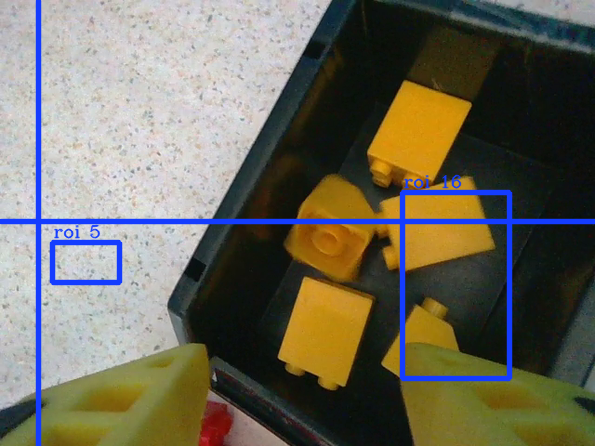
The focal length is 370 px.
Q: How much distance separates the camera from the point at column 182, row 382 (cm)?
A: 7.6cm.
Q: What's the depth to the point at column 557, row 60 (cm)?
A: 11.3cm.
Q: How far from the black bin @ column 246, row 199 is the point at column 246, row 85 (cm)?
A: 12.9cm.
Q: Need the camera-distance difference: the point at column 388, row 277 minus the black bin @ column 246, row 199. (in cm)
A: 5.5cm.
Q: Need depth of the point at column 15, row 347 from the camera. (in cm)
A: 24.2cm.
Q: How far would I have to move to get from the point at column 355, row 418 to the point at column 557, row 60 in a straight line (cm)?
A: 15.5cm.
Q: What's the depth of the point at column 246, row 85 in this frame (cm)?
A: 22.9cm.
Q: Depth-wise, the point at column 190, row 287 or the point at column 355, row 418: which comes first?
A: The point at column 190, row 287.
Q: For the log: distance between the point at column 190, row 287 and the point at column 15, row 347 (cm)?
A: 20.0cm.
